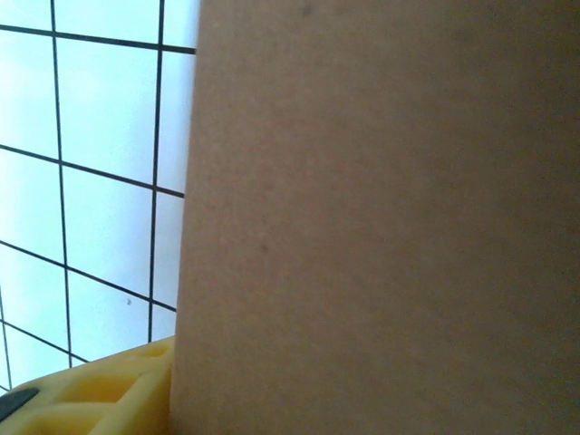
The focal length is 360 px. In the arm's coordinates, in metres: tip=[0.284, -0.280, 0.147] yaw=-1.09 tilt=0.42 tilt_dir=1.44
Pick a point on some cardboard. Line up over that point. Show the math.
Cardboard: pixel (381, 218)
Spot straight below the gripper: (293, 350)
Offset right in the picture ≈ 0.023 m
Offset up in the picture ≈ 0.042 m
Picture right, in the arm's axes = (cos(yaw), sin(yaw)) = (cos(-1.09), sin(-1.09)) = (0.462, -0.887)
Picture up, in the arm's axes = (-sin(yaw), cos(yaw)) = (0.887, 0.462)
Move = offset right × picture right + offset up × picture up = 0.023 × (0.462, -0.887) + 0.042 × (0.887, 0.462) = (0.048, -0.001) m
Goal = tip + move = (0.284, -0.280) + (0.048, -0.001) = (0.332, -0.281) m
Distance to move = √(0.048² + (-0.001)²) = 0.048 m
Lined up already (within 0.02 m)? 0.048 ≥ 0.02, so no
